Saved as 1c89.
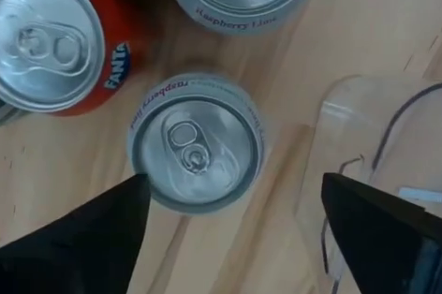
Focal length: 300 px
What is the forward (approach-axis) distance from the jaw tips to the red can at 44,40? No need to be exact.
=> I'd say 22 millimetres.
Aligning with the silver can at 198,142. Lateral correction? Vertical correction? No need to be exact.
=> Correction is 13 millimetres left and 10 millimetres up.
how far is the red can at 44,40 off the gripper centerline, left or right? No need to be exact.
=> I'd say 71 millimetres left.
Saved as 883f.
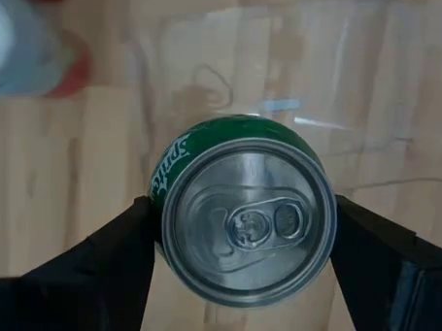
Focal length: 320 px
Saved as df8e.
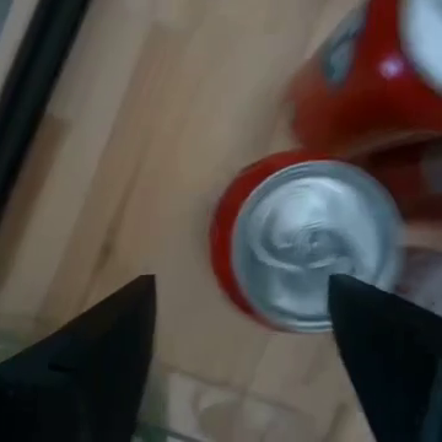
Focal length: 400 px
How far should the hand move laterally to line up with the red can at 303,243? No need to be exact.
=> That's 21 millimetres right.
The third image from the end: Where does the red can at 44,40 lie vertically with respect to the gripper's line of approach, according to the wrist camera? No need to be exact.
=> Should be 50 millimetres up.
